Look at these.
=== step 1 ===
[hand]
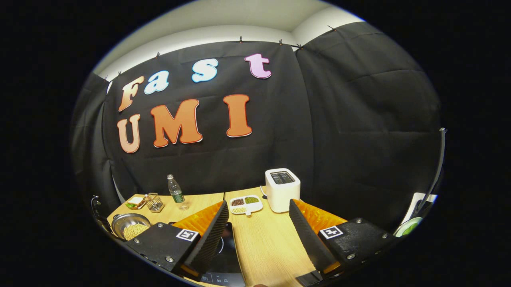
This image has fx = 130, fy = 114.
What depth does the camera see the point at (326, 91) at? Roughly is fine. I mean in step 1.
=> approx. 735 mm
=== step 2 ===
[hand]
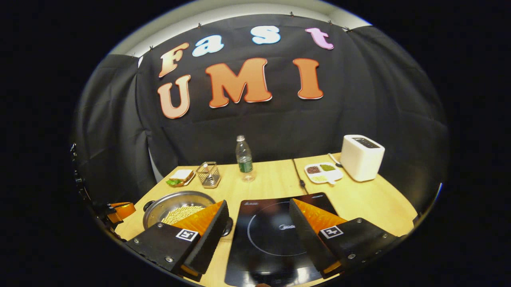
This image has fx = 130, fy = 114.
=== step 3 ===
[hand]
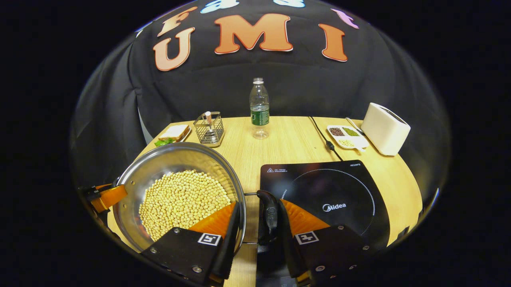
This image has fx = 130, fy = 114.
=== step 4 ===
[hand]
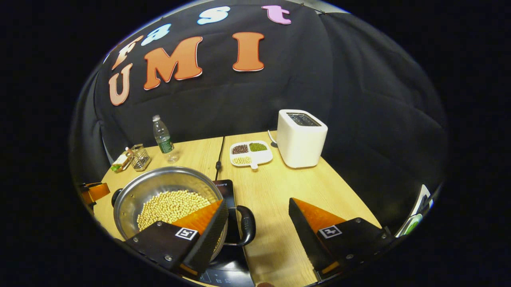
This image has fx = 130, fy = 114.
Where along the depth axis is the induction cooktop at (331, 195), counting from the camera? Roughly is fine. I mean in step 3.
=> approx. 188 mm
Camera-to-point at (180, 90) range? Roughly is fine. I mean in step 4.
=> approx. 527 mm
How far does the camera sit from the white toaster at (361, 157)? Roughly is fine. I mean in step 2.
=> approx. 369 mm
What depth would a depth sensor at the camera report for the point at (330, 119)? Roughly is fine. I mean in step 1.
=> approx. 763 mm
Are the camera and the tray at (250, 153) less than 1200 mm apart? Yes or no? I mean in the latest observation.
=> yes
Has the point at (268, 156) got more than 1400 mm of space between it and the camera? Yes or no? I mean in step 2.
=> no
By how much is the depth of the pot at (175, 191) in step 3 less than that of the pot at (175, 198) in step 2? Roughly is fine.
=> 162 mm
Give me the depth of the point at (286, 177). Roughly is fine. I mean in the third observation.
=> approx. 235 mm
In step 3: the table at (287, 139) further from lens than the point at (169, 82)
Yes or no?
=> no
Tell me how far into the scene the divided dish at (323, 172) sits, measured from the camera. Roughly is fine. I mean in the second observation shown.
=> approx. 505 mm
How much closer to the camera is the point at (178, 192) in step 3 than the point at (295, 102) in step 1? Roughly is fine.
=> 685 mm
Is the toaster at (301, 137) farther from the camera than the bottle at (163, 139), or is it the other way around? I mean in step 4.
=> the bottle
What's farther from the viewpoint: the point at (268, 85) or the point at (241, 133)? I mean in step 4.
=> the point at (241, 133)
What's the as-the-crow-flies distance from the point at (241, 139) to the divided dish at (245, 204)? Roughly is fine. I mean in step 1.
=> approx. 462 mm
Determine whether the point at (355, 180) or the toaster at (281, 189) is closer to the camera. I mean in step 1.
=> the toaster at (281, 189)
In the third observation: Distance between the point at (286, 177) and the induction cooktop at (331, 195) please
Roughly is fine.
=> approx. 98 mm
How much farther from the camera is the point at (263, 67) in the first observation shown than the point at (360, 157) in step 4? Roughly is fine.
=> 225 mm
